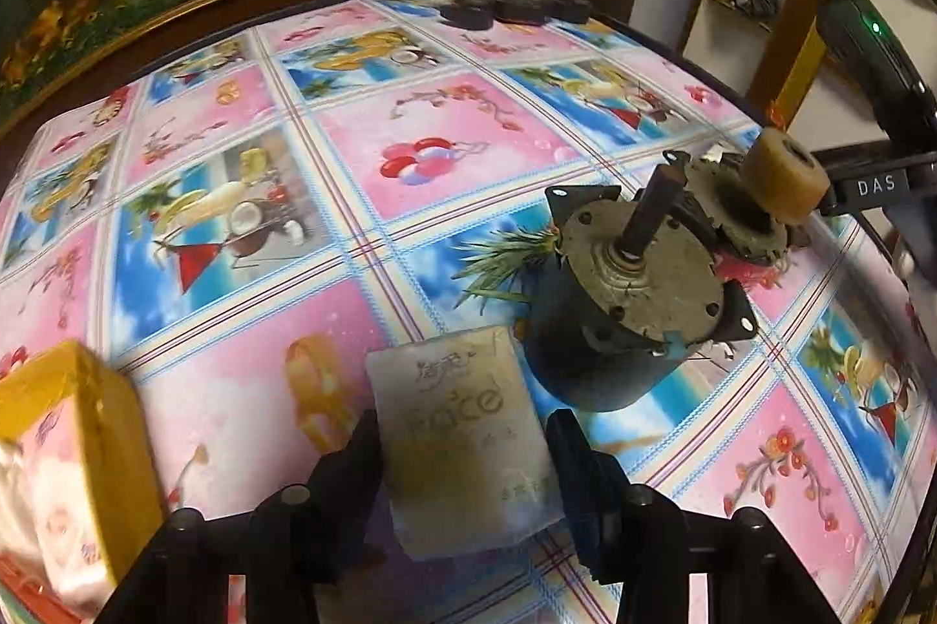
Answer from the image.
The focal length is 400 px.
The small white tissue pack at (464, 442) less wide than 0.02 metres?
nope

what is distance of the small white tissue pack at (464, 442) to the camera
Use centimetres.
roughly 9.7 centimetres

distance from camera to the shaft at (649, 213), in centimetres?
roughly 8.9 centimetres

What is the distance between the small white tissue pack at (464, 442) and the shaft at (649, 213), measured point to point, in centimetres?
roughly 7.3 centimetres

